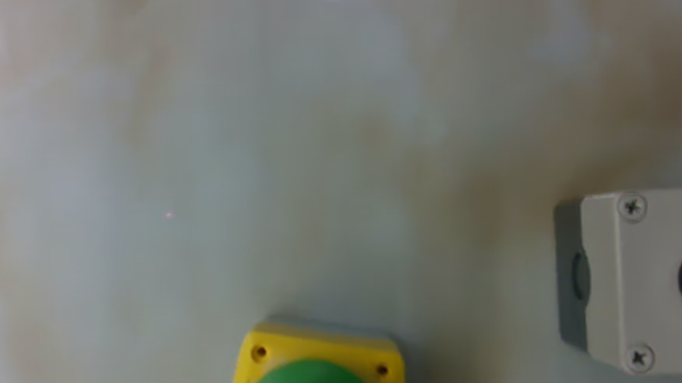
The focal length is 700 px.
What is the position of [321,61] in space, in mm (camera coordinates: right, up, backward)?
(-10, 68, -373)

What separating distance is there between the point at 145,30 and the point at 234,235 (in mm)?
119

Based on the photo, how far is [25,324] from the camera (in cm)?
36.3

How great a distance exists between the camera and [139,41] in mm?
374

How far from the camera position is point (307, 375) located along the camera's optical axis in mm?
263

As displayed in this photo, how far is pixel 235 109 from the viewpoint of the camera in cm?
37.1

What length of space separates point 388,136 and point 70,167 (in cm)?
16.9

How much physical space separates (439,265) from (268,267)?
89 millimetres

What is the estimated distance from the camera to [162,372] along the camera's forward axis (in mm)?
361

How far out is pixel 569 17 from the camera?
0.374 meters

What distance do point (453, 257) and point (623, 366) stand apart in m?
0.105

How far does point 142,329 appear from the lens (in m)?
0.363

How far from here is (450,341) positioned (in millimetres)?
362

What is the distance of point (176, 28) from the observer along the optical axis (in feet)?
1.228

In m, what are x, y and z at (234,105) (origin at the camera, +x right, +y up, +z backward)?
(-0.056, 0.046, -0.371)

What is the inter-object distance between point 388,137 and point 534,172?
0.252 ft

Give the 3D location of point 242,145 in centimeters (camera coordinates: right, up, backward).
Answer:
(-5.2, 2.4, -37.0)

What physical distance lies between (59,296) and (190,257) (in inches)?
2.86
